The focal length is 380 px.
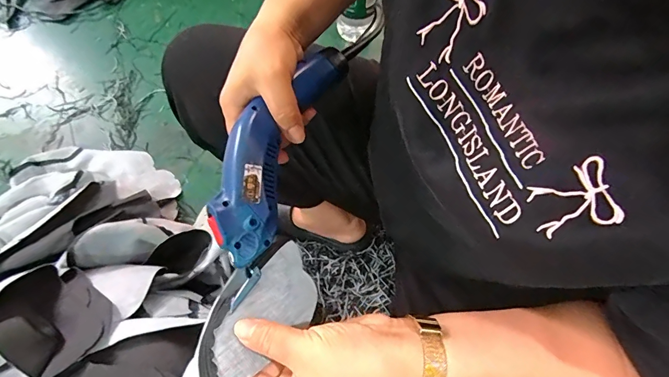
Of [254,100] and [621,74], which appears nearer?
[621,74]

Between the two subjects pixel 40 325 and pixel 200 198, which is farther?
pixel 200 198

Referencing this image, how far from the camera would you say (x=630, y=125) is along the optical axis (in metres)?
0.179

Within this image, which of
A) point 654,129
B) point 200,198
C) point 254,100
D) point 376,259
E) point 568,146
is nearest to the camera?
point 654,129

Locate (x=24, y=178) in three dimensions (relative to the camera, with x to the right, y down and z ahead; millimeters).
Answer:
(-659, -22, 816)

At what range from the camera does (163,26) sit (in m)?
1.046

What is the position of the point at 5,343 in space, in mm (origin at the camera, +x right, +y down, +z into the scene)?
(-429, 202, 500)

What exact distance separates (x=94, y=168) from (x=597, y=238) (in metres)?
0.948

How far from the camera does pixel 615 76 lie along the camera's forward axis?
7.09 inches

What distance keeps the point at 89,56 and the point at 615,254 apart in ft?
3.869

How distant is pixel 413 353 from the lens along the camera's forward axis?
25.0 centimetres

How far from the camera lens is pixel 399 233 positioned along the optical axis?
0.391m

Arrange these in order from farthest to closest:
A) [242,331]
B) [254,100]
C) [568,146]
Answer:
[254,100], [242,331], [568,146]

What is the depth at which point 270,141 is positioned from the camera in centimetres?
31.3

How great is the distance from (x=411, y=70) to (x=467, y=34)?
43mm

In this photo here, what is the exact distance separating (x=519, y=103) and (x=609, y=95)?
0.054 metres

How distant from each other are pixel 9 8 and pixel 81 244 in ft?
2.927

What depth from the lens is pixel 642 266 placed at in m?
0.186

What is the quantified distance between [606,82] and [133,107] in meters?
0.982

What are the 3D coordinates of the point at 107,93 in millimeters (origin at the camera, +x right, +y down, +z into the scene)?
(-559, -232, 943)

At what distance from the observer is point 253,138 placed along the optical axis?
30.5 cm

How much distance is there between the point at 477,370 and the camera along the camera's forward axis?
25.1 cm

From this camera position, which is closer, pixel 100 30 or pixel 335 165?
pixel 335 165
